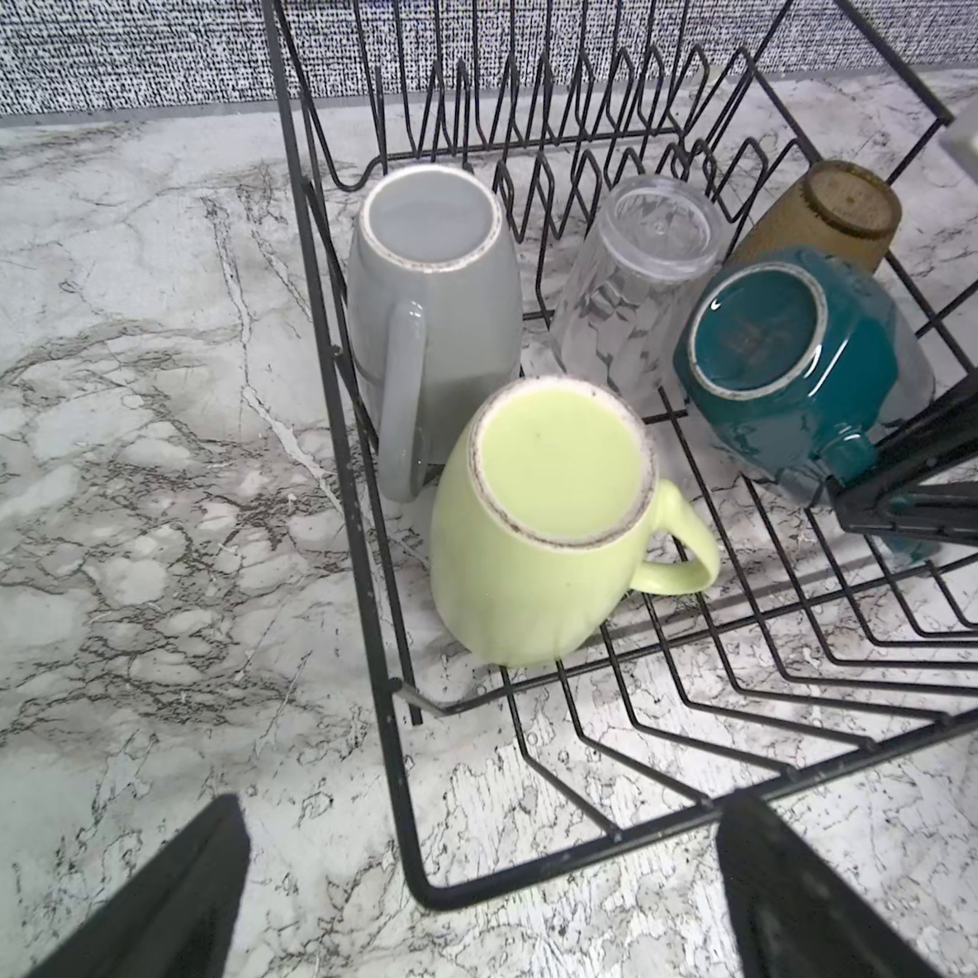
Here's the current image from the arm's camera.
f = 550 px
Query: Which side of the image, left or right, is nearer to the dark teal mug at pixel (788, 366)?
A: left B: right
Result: B
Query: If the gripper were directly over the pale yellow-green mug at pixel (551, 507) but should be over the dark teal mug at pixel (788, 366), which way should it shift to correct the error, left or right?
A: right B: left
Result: A
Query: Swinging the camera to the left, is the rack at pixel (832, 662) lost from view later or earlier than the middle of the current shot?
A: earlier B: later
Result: A
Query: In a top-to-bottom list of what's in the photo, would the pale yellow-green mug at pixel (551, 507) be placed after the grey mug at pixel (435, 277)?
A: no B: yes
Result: B
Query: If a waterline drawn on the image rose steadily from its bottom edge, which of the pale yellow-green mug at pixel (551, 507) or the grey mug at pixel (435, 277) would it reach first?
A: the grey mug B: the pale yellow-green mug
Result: B
